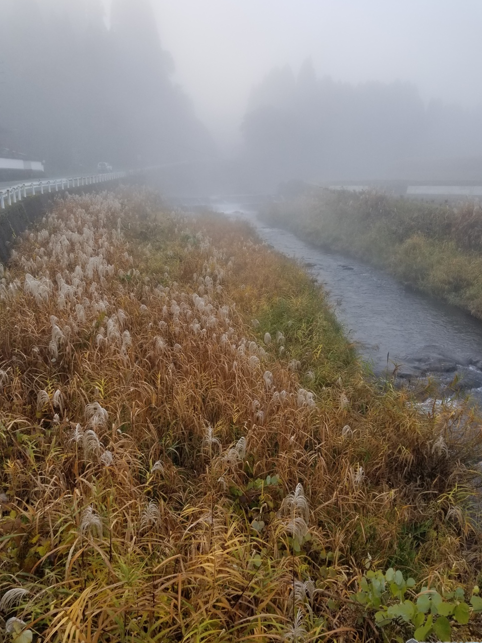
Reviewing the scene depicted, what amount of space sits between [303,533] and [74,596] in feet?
5.38

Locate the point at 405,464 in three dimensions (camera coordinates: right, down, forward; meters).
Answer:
(2.00, 1.73, 5.19)

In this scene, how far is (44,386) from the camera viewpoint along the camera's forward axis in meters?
5.26

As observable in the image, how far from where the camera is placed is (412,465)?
5249 millimetres

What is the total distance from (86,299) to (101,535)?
15.4 feet

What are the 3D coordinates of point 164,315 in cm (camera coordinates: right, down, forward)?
(-129, -10, 721)

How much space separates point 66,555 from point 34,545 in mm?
257

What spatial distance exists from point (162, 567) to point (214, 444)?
189 cm

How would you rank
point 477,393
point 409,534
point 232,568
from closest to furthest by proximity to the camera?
point 232,568
point 409,534
point 477,393

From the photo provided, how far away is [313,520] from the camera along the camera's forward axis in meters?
3.92

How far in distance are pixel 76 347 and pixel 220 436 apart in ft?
8.19

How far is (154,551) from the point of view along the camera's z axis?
3238mm

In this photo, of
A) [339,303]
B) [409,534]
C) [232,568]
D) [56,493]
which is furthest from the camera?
[339,303]

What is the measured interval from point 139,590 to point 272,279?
415 inches

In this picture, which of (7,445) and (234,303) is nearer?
(7,445)

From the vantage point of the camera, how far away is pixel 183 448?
192 inches

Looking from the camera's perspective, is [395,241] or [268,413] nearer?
[268,413]

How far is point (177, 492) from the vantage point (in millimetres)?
4152

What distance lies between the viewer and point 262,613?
8.03 feet

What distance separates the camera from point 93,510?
10.6 ft

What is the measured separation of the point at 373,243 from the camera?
820 inches

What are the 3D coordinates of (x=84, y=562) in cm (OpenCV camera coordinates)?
(-107, 165, 292)

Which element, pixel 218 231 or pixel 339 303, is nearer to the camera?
pixel 339 303
